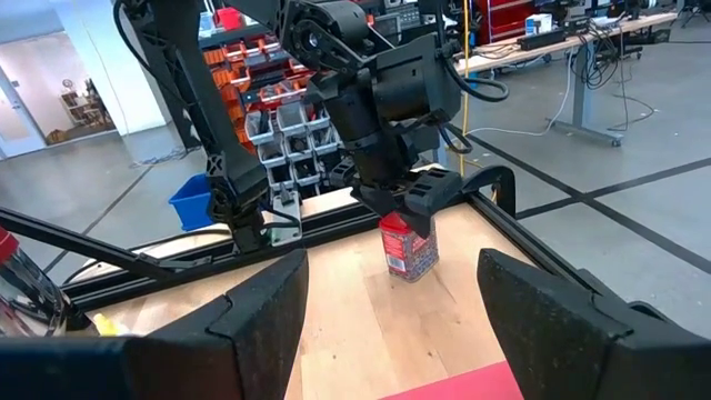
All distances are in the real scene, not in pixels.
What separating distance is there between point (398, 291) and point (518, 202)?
1.930m

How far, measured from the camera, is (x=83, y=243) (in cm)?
51.0

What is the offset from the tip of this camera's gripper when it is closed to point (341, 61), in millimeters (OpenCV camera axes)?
(-24, -146, 217)

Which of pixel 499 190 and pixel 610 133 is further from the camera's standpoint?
pixel 610 133

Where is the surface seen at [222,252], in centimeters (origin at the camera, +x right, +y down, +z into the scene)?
(-22.5, 8.6, 60.3)

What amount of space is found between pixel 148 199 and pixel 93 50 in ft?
7.778

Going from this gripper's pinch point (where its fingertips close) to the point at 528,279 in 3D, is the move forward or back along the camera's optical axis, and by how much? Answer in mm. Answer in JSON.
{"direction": "back", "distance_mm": 27}

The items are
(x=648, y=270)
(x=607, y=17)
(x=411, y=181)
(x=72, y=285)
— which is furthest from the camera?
(x=607, y=17)

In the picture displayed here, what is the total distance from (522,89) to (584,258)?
10.514 ft

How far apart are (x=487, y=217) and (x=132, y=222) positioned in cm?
301.5

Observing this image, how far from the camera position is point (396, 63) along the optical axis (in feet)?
1.053

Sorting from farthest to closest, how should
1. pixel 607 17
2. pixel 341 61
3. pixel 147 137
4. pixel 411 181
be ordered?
pixel 147 137
pixel 607 17
pixel 411 181
pixel 341 61

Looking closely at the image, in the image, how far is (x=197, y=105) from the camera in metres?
0.467

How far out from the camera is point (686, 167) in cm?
207.7

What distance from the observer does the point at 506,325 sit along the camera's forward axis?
0.293ft

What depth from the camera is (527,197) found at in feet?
7.146

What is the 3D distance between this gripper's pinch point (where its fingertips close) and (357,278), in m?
0.395

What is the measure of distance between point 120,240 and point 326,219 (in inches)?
101.17

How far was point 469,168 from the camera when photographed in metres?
2.712

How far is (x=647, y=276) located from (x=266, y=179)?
64.26 inches

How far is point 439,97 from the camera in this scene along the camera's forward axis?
0.311m

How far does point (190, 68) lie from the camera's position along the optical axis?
1.495 feet

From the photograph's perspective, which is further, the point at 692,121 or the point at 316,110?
the point at 692,121

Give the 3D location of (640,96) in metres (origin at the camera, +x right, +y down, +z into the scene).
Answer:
(2.535, -0.945, 3.180)

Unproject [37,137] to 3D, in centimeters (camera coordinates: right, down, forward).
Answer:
(-409.7, -82.8, 455.9)

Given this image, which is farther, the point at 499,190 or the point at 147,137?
the point at 147,137

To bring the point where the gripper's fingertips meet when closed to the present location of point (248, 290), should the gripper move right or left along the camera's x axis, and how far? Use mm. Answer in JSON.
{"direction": "left", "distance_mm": 33}
